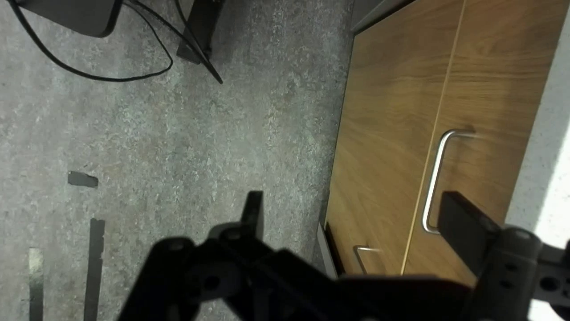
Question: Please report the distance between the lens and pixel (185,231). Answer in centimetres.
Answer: About 115.8 centimetres

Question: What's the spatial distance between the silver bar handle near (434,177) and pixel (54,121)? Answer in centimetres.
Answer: About 116.4 centimetres

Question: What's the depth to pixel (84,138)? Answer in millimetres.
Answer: About 1074 millimetres

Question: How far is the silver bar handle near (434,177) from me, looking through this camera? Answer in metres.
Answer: About 0.328 metres

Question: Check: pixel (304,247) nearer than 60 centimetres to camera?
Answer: No

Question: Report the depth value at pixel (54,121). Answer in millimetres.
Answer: About 1055 millimetres

